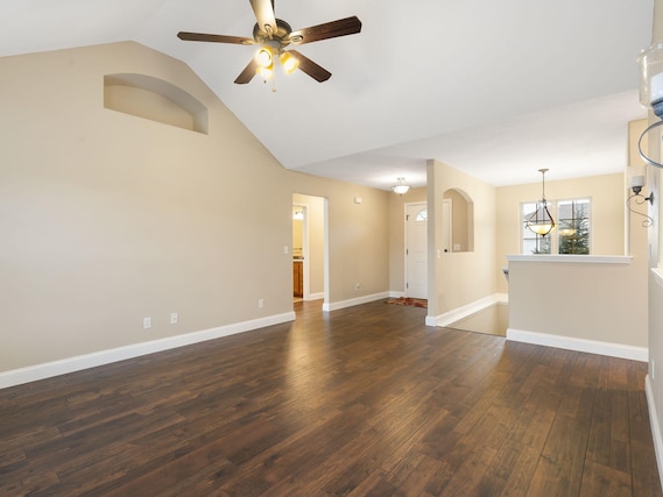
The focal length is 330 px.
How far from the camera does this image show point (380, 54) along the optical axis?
3.28 meters

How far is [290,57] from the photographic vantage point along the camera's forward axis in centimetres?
270

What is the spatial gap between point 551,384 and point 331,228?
4.28 m

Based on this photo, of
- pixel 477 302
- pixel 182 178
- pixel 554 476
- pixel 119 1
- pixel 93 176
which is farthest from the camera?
pixel 477 302

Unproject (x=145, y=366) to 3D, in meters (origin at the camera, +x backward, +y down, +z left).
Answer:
(-3.45, 1.28, 2.03)

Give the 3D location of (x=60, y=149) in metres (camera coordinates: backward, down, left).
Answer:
(-3.17, -1.00, 2.75)

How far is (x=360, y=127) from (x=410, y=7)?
1.44 metres

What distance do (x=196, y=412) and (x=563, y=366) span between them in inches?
143

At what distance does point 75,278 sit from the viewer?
3259 mm

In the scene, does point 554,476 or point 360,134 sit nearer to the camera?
point 554,476

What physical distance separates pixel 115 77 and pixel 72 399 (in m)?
3.45

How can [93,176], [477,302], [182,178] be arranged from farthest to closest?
1. [477,302]
2. [182,178]
3. [93,176]

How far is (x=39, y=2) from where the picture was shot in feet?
7.56

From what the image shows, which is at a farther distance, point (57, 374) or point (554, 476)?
point (57, 374)

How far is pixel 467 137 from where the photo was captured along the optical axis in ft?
13.6

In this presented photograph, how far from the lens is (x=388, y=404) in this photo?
2652 mm

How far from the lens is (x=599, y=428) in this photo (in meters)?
2.36

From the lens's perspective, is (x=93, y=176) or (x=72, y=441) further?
(x=93, y=176)

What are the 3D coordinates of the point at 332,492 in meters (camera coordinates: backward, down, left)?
(-1.70, 1.27, 0.00)

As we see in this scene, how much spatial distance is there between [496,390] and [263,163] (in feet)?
14.1

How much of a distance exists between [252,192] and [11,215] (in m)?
2.82

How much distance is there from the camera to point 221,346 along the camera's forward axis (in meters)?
4.15

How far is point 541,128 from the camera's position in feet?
12.8
